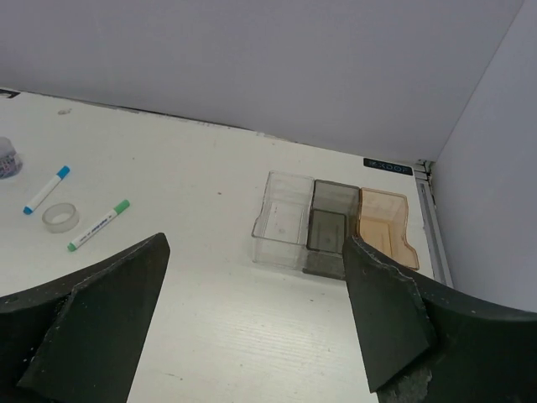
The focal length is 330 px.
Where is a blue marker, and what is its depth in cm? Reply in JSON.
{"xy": [34, 203], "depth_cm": 55.9}
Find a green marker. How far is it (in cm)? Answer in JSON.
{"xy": [79, 241], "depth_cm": 51.0}
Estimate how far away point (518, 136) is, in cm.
48.7
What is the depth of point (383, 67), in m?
0.657
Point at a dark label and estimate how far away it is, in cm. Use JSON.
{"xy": [375, 164], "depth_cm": 73.8}
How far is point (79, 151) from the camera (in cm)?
67.9
